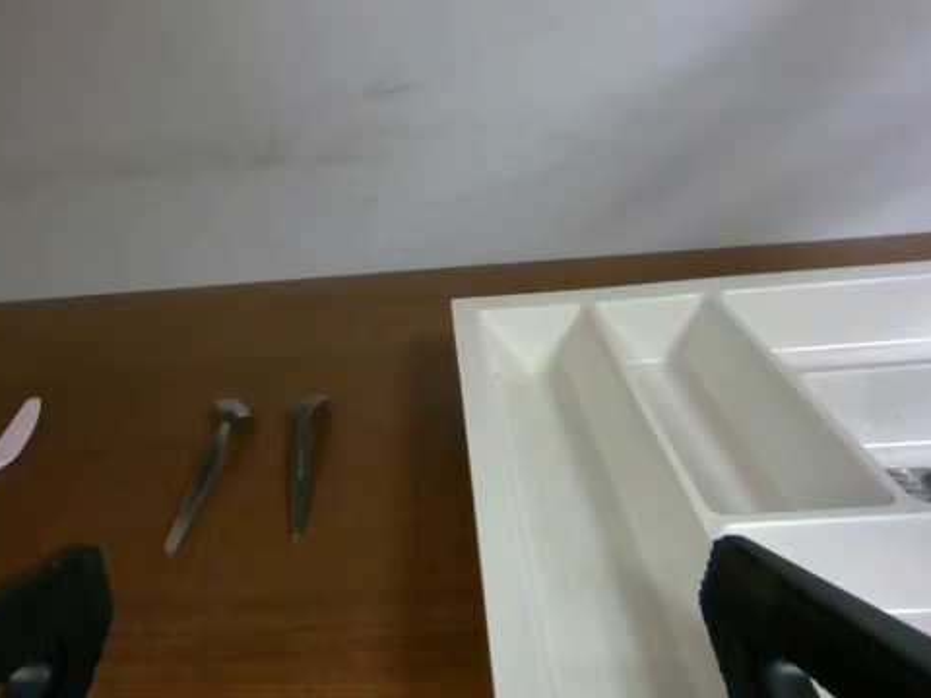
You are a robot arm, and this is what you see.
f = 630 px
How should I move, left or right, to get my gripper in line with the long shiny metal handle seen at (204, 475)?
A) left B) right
A)

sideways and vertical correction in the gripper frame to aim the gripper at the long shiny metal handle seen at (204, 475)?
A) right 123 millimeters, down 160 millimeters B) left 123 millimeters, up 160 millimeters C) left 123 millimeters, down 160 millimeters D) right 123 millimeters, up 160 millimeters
C)

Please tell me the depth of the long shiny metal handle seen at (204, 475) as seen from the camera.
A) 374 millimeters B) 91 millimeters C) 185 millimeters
A)

